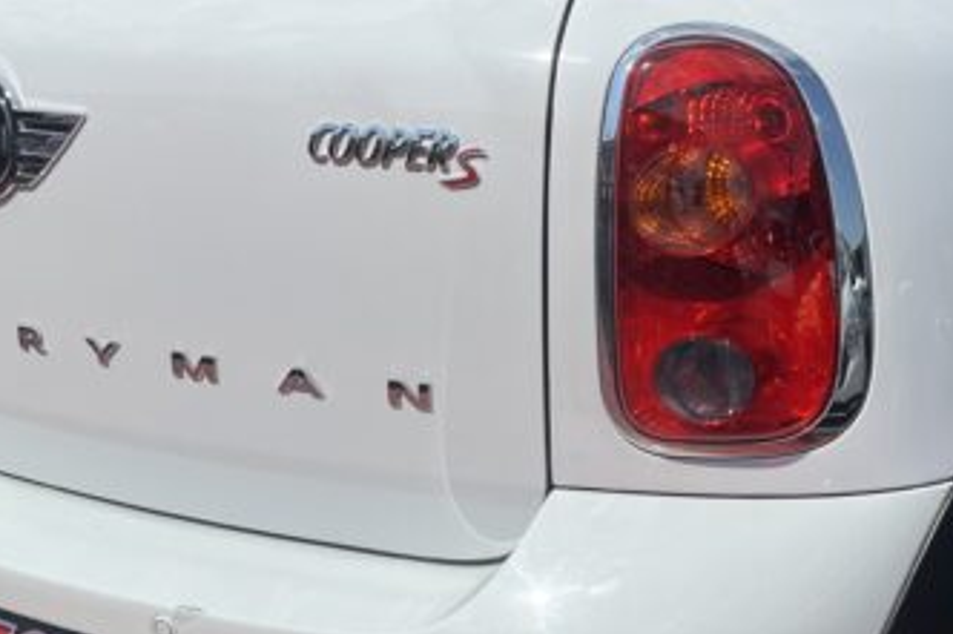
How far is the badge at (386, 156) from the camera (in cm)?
133.7
